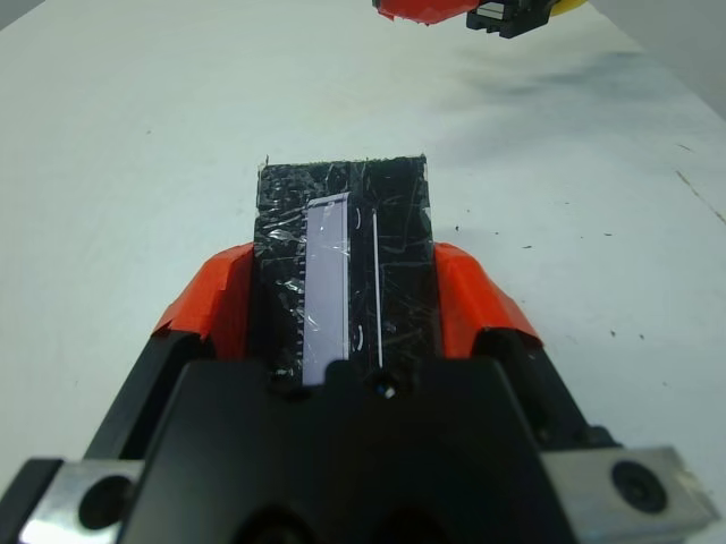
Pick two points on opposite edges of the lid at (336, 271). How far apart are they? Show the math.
True span ≈ 5.9 cm
Edges: (253, 276), (435, 266)
Apparent span = sqrt((435 - 253)^2 + (276 - 266)^2) = 182 px
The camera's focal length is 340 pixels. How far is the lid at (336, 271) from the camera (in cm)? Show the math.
Distance = focal length * true span / apparent span = 340 * 5.9 / 182 = 11.0 cm
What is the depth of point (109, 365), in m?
0.16
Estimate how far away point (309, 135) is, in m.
0.25
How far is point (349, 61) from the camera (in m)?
0.30
